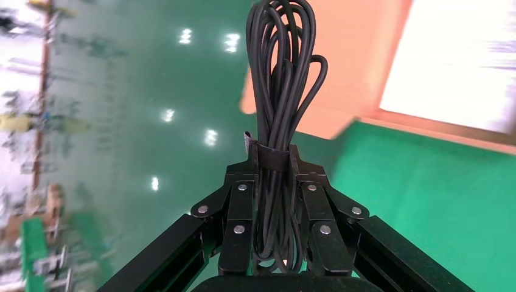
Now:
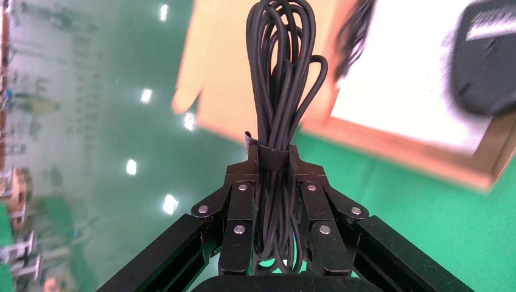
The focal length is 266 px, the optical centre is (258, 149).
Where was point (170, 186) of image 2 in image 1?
hidden
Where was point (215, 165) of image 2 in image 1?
hidden
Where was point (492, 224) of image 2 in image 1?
out of view
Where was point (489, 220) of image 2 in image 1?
out of view
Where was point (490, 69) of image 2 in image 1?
out of view
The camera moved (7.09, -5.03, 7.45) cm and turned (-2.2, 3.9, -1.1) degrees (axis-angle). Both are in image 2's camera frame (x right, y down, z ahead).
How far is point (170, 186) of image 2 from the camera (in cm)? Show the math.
In image 1: hidden, so can't triangulate
Estimated depth ~ 51.7 cm
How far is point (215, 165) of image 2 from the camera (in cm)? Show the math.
In image 1: hidden, so can't triangulate
Estimated depth ~ 43.1 cm
